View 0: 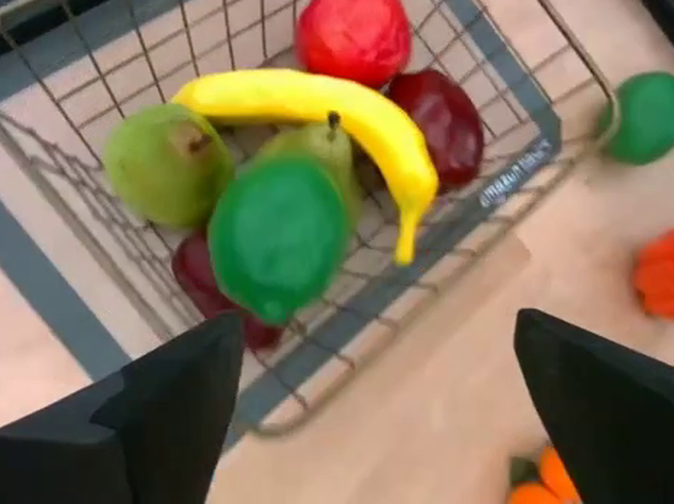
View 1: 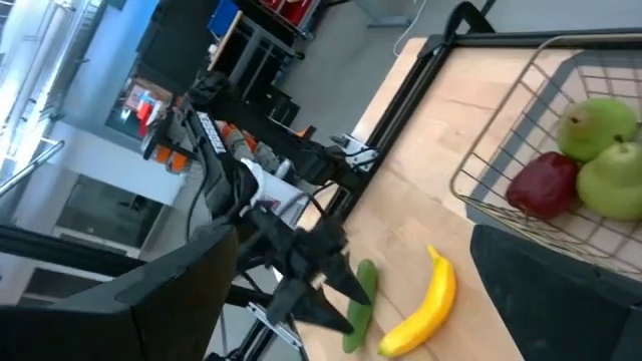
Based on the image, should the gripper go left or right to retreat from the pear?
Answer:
left
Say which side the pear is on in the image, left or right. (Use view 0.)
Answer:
left
